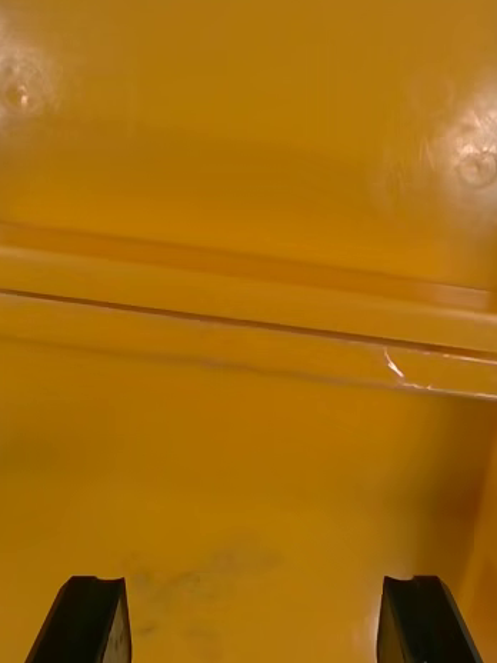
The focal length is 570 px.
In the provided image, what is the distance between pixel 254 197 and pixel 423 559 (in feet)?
0.679

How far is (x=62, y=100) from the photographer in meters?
0.243

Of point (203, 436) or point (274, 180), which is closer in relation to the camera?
point (274, 180)

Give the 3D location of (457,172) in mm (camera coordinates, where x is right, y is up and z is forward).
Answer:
(98, 75, 260)

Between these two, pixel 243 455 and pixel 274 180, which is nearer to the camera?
pixel 274 180

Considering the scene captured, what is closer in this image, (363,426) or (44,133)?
(44,133)

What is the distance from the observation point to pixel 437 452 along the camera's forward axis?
0.287 meters

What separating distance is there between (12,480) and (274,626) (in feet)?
0.509

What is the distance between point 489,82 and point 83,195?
0.629ft

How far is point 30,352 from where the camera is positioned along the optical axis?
0.867 ft

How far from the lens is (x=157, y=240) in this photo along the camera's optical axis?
25.7 cm

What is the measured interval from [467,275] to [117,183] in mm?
170

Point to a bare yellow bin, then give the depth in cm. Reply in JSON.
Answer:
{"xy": [270, 77], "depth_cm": 24.7}

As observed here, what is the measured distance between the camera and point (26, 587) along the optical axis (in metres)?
0.286

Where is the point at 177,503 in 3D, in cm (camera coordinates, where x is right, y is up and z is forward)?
(-3.5, -8.6, 28.3)

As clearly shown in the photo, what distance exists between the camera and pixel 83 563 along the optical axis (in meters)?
0.286

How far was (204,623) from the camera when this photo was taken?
0.296 m

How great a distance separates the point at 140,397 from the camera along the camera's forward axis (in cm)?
27.2
